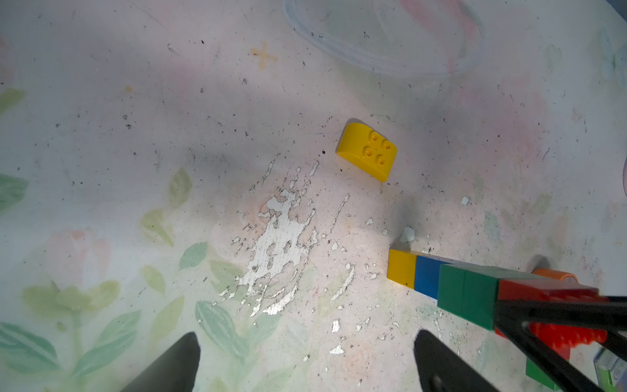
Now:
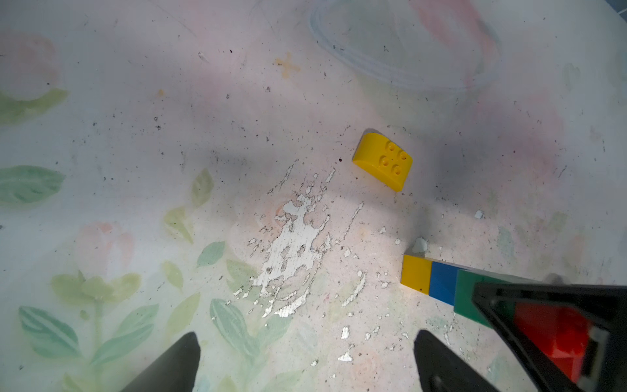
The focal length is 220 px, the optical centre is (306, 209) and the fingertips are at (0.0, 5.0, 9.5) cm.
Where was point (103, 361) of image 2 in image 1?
[85, 372]
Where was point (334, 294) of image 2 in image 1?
[323, 288]
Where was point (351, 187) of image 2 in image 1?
[336, 179]
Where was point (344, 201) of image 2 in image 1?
[329, 194]
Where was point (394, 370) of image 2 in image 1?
[386, 359]
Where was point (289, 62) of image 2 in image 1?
[265, 52]
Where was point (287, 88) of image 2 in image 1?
[265, 79]
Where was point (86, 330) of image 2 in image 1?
[64, 342]
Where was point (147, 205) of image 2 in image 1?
[121, 209]
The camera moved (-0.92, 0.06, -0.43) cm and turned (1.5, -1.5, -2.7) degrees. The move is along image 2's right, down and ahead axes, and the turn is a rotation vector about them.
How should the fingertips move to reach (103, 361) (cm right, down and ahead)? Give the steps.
In image 1: (85, 372)
Lens distortion: small
Without the rotation = (85, 372) rotated by (-1.5, 1.5, 2.7) degrees = (85, 366)
Disparity in x = 85 - 103 = -18 px
Pixels from centre = 85 - 306 = -221 px
Depth = (focal length · move right - pixels from centre · move ahead) / disparity = (220 · (-0.92) - (-221) · (-0.43)) / (-18) = (-202.4 - 95.03) / (-18) = -297.43 / (-18) = 16.5 cm
Right of the camera ≈ -15.3 cm
Down from the camera ≈ 10.7 cm
Offset = (right, down, depth) - fingertips = (-15.3, 10.7, 16.5) - (0.0, 5.0, 9.5) = (-15.3, 5.7, 7.0) cm
Between the fingers? no
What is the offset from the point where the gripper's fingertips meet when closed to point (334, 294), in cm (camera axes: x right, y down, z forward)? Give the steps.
In image 1: (323, 288)
Lens distortion: small
Without the rotation = (323, 288) rotated by (-1.5, 1.5, 2.7) degrees = (325, 296)
Disparity in x = 325 - 334 = -9 px, too small to triangulate
Depth ≈ 22.3 cm
Right of the camera ≈ 2.8 cm
Down from the camera ≈ 8.0 cm
Offset = (right, down, depth) - fingertips = (2.8, 8.0, 22.3) - (0.0, 5.0, 9.5) = (2.8, 3.0, 12.8) cm
Between the fingers? no
